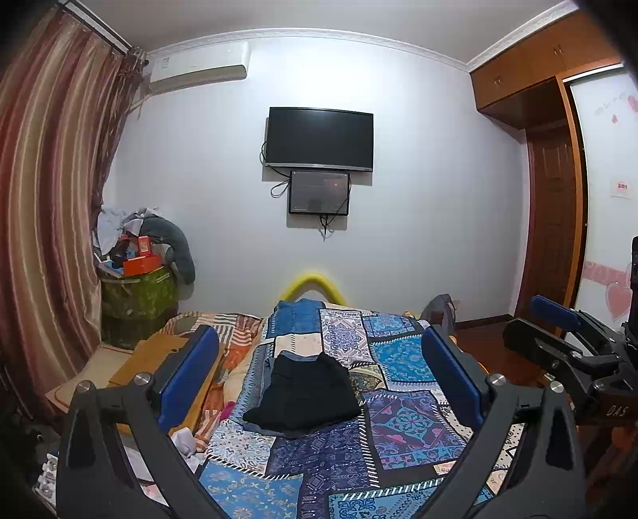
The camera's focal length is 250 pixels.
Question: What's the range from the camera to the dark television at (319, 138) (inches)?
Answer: About 59.0 inches.

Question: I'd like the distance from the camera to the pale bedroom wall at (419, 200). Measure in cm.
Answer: About 171.6 centimetres.

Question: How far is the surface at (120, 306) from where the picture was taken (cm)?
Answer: About 117.6 centimetres.

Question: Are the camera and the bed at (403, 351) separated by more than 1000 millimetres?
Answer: No.

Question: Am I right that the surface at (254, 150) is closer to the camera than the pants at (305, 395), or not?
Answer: No.

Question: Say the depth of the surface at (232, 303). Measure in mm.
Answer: About 1733 millimetres.

